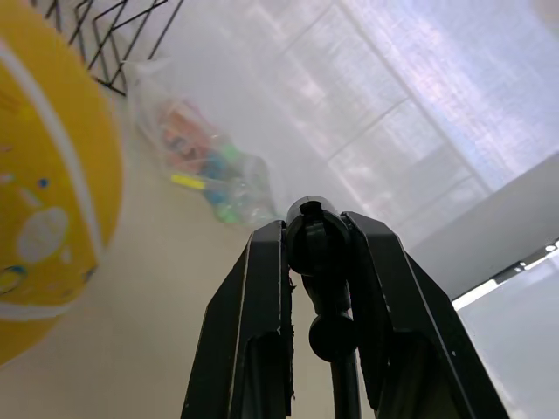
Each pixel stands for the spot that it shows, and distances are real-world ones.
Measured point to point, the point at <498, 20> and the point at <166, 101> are 24.5 in apart.
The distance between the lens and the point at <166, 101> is 22.0 in.
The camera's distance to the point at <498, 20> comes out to 24.8 in.
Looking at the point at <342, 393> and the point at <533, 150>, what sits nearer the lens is the point at <342, 393>.
